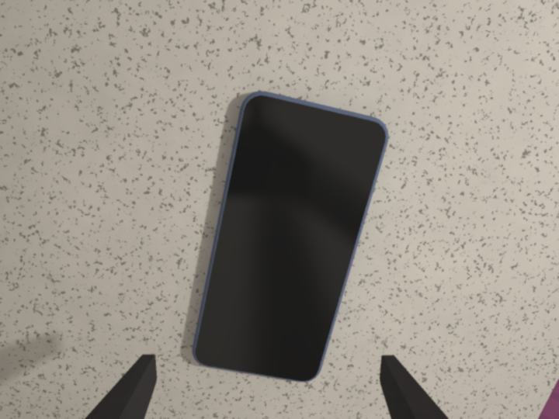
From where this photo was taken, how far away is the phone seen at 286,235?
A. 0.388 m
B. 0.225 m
B
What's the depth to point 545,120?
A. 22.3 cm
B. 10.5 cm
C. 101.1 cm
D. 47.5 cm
A
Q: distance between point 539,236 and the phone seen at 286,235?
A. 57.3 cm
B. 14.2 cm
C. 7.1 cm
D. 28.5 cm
B
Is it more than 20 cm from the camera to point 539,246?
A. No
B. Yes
B
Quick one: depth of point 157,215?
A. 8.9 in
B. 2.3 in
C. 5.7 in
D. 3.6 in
A
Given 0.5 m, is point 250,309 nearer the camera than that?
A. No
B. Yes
B
